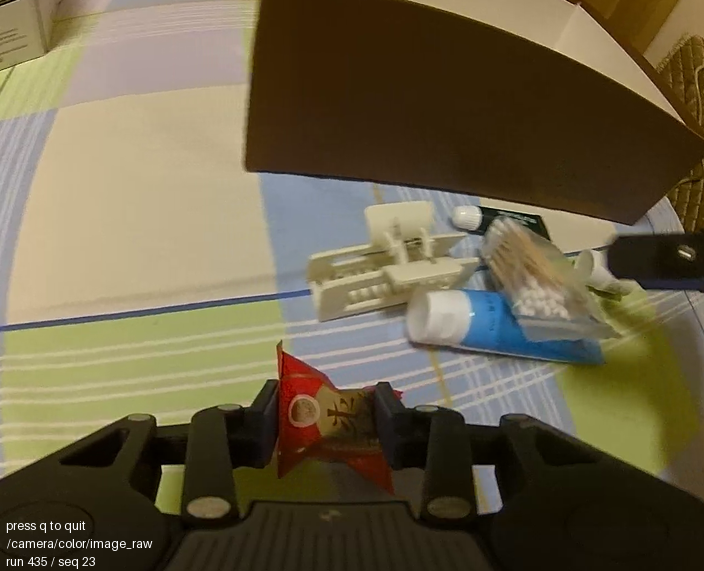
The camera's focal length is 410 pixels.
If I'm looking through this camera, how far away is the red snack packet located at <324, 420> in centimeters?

13.5 cm

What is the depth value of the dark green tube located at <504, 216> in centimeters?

23.3 cm

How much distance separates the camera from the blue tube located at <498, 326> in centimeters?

19.5 cm

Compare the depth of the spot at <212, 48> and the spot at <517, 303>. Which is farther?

the spot at <212, 48>

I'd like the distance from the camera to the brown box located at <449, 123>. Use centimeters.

21.0 cm

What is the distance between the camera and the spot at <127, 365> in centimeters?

16.2 cm

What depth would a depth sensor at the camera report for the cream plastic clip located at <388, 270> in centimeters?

17.7 cm

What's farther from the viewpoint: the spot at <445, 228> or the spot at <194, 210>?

the spot at <445, 228>

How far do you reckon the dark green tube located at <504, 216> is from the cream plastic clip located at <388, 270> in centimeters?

10.0 cm

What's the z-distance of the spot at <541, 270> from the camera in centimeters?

19.6 cm

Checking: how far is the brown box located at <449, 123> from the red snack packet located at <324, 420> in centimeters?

16.7 cm

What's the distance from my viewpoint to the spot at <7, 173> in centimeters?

18.6 cm

